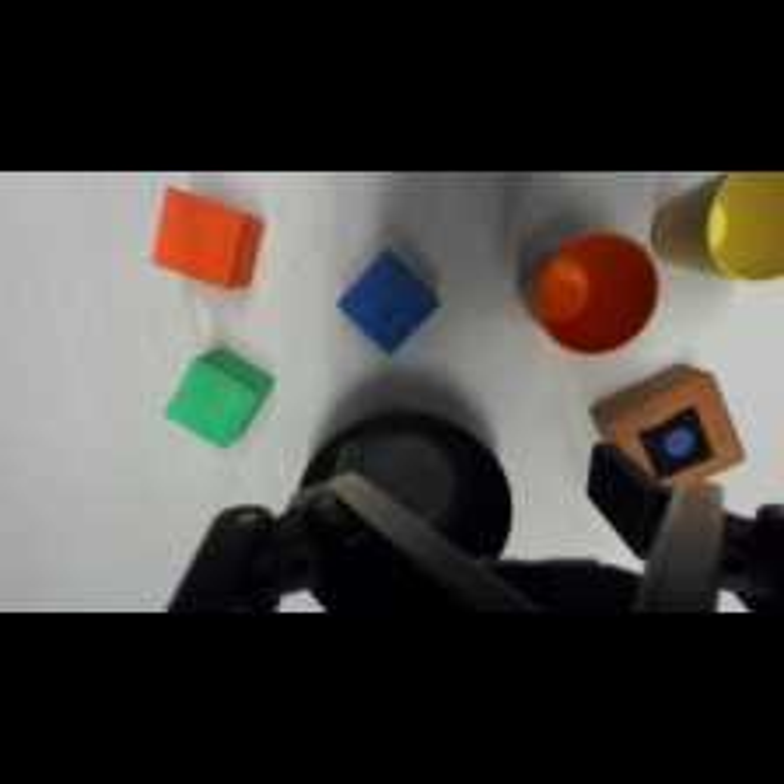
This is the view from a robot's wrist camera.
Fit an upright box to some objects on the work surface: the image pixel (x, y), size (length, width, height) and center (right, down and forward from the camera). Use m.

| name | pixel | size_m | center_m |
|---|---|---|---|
| orange block | [201, 239] | [0.060, 0.056, 0.049] | [-0.133, -0.113, 0.324] |
| green block | [218, 393] | [0.064, 0.059, 0.046] | [-0.138, 0.003, 0.354] |
| orange cup | [596, 295] | [0.076, 0.072, 0.078] | [0.136, -0.069, 0.314] |

